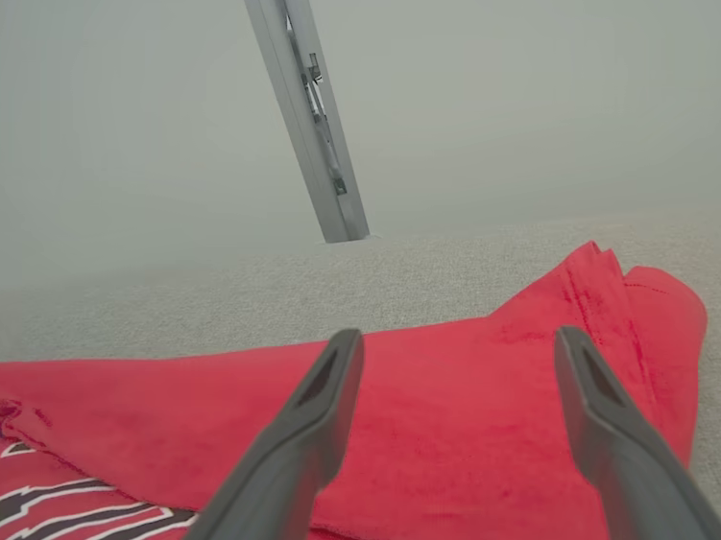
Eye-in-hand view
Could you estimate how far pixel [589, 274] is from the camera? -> 21.6 cm
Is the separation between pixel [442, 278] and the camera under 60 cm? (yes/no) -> yes
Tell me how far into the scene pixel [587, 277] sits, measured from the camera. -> 21.5 cm
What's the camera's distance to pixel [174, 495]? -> 19.1 cm
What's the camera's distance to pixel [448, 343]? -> 24.5 cm
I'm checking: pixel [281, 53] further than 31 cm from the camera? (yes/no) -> yes
